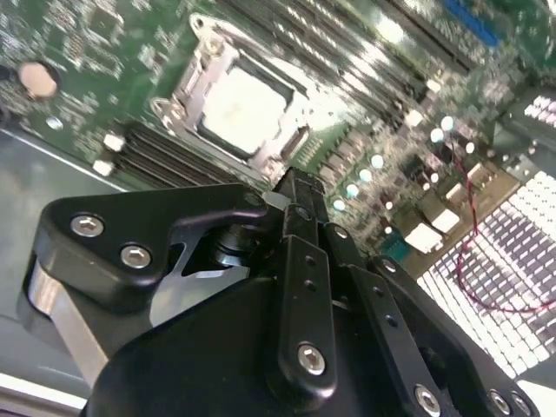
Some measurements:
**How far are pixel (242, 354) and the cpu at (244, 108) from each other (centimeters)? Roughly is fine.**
The distance of pixel (242, 354) from the cpu at (244, 108) is about 17 centimeters.

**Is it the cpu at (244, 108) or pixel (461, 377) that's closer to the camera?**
Out of the cpu at (244, 108) and pixel (461, 377), closest to the camera is pixel (461, 377).

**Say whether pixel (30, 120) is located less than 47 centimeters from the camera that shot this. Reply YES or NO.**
YES.

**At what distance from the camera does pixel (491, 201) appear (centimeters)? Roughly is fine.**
Seen from the camera, pixel (491, 201) lies at a depth of 22 centimeters.

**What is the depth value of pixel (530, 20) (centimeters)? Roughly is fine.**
Pixel (530, 20) lies at roughly 15 centimeters from the camera.

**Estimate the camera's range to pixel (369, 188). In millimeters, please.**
The camera is separated from pixel (369, 188) by 254 millimeters.

